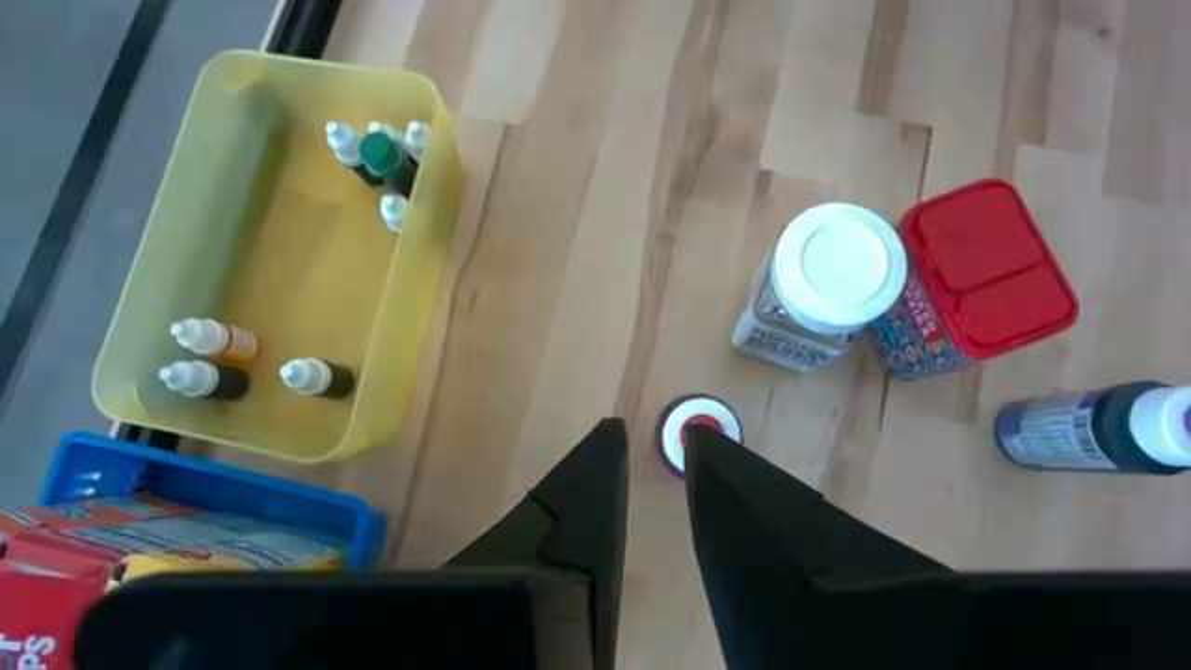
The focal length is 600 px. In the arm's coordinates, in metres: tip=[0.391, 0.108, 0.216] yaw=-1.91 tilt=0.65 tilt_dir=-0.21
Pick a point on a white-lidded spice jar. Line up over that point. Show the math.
White-lidded spice jar: at (829, 280)
Where the gripper would land: (662, 494)
Gap right in the image ≈ 0.059 m
Gap up in the image ≈ 0.067 m
Image right, in the arm's axes = (cos(yaw), sin(yaw)) = (cos(-1.91), sin(-1.91)) = (-0.333, -0.943)
Image up, in the arm's axes = (-sin(yaw), cos(yaw)) = (0.943, -0.333)
Move = gap right × image right + gap up × image up = 0.059 × (-0.333, -0.943) + 0.067 × (0.943, -0.333) = (0.044, -0.078) m
Goal = tip + move = (0.391, 0.108) + (0.044, -0.078) = (0.435, 0.030) m
Length of the move = √(0.044² + (-0.078)²) = 0.090 m
Lined up before the move (within 0.02 m)? 0.090 ≥ 0.02, so no
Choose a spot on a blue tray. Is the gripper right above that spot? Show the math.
Blue tray: at (101, 468)
Where the gripper would land: (662, 494)
Gap right in the image ≈ -0.265 m
Gap up in the image ≈ 0.009 m
Image right, in the arm's axes = (cos(yaw), sin(yaw)) = (cos(-1.91), sin(-1.91)) = (-0.333, -0.943)
Image up, in the arm's axes = (-sin(yaw), cos(yaw)) = (0.943, -0.333)
Move = gap right × image right + gap up × image up = -0.265 × (-0.333, -0.943) + 0.009 × (0.943, -0.333) = (0.097, 0.247) m
Goal = tip + move = (0.391, 0.108) + (0.097, 0.247) = (0.488, 0.355) m
Length of the move = √(0.097² + 0.247²) = 0.265 m
Lined up (within 0.02 m)? 0.265 ≥ 0.02, so no
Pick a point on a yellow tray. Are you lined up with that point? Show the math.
Yellow tray: at (270, 254)
Where the gripper would land: (662, 494)
Gap right in the image ≈ -0.221 m
Gap up in the image ≈ 0.133 m
Image right, in the arm's axes = (cos(yaw), sin(yaw)) = (cos(-1.91), sin(-1.91)) = (-0.333, -0.943)
Image up, in the arm's axes = (-sin(yaw), cos(yaw)) = (0.943, -0.333)
Move = gap right × image right + gap up × image up = -0.221 × (-0.333, -0.943) + 0.133 × (0.943, -0.333) = (0.199, 0.164) m
Goal = tip + move = (0.391, 0.108) + (0.199, 0.164) = (0.590, 0.272) m
Length of the move = √(0.199² + 0.164²) = 0.258 m
Lined up (within 0.02 m)? 0.258 ≥ 0.02, so no
